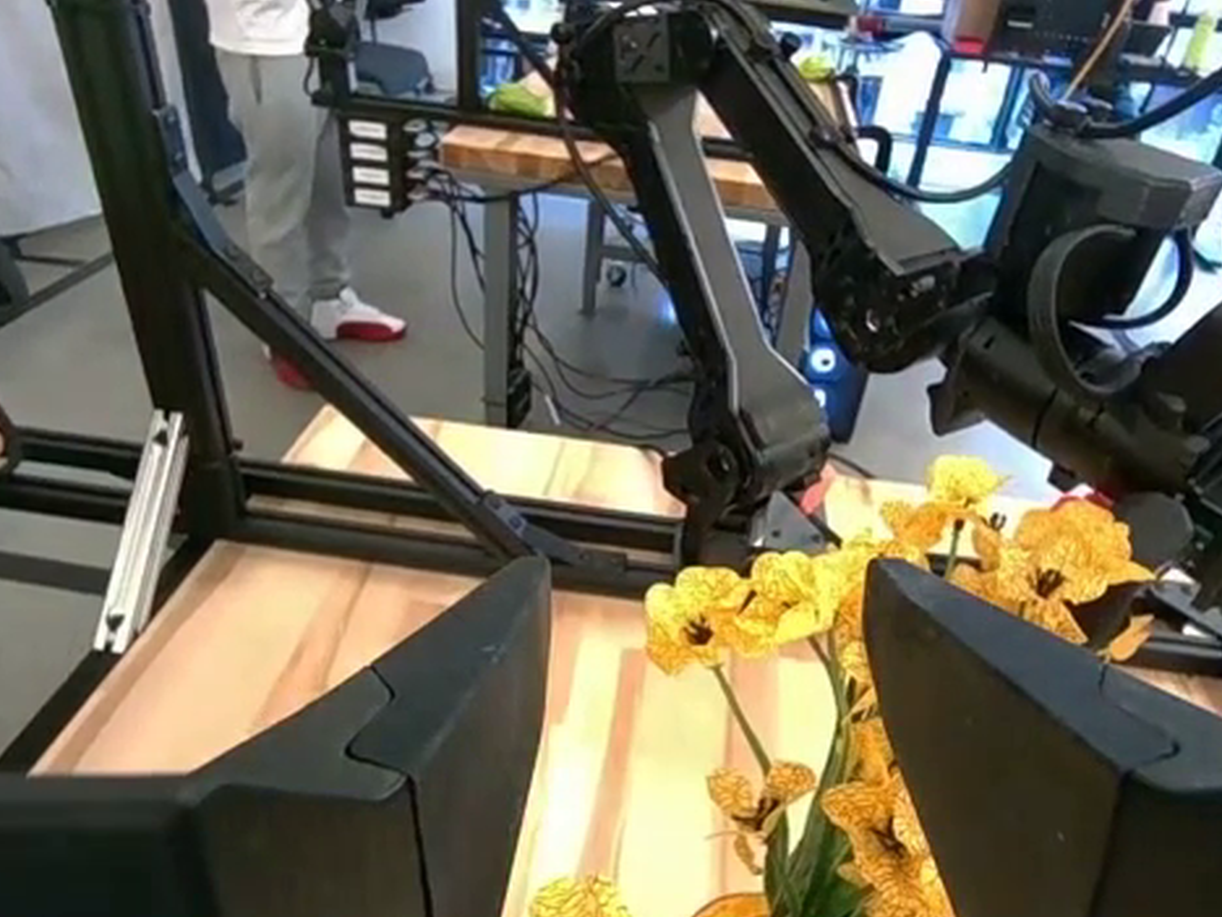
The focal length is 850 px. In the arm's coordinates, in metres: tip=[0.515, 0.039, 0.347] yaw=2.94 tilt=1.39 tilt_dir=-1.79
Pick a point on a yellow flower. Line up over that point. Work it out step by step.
Yellow flower: pixel (753, 816)
Where the gripper would land: below the image
Error right in the image ~ 0.027 m
Error up in the image ~ 0.052 m
Image right, in the arm's axes = (cos(yaw), sin(yaw)) = (cos(2.94), sin(2.94)) = (-0.980, 0.200)
Image up, in the arm's axes = (-sin(yaw), cos(yaw)) = (-0.200, -0.980)
Move = error right * image right + error up * image up = 0.027 * (-0.980, 0.200) + 0.052 * (-0.200, -0.980) = (-0.037, -0.046) m
Goal = tip + move = (0.515, 0.039) + (-0.037, -0.046) = (0.478, -0.007) m
Distance to move = sqrt((-0.037)**2 + (-0.046)**2) = 0.059 m
Lined up before the move (within 0.02 m)? 0.059 >= 0.02, so no
